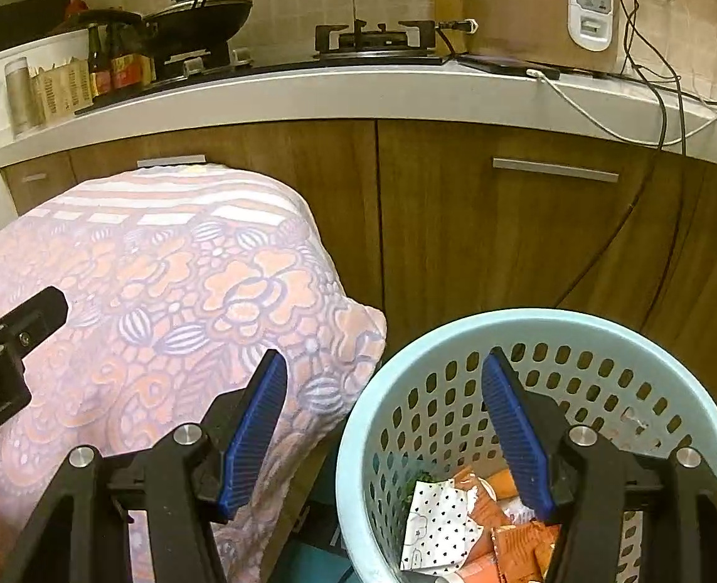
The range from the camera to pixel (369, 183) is 438 mm.
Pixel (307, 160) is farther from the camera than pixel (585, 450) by 375 mm.
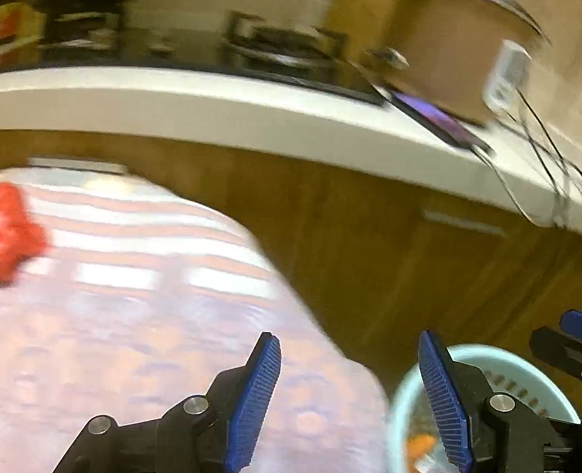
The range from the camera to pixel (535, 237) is 428 mm.
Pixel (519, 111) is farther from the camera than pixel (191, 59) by 450 mm.
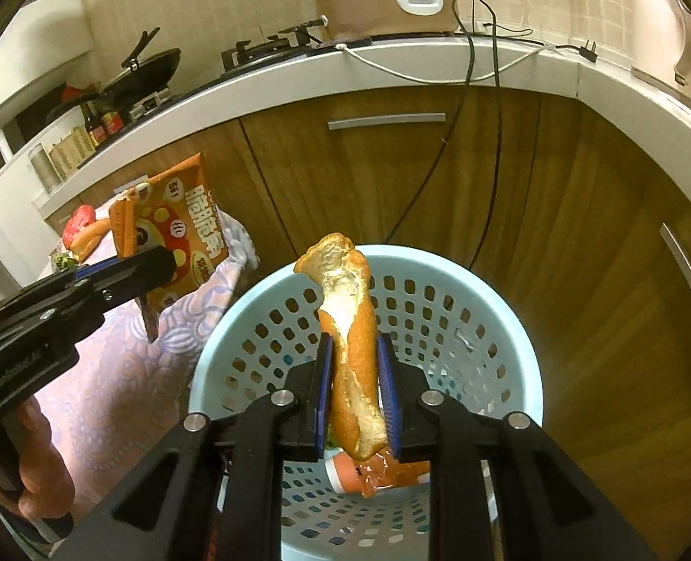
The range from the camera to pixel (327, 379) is 91 mm.
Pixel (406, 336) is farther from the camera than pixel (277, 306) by 55 mm.
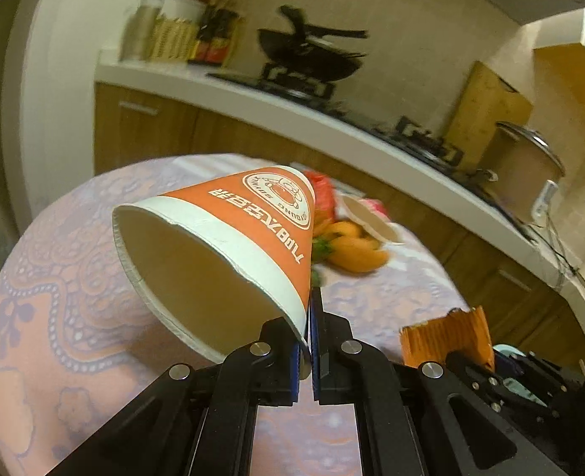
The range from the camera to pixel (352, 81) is 822 mm.
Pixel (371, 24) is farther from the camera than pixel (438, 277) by 340 mm.
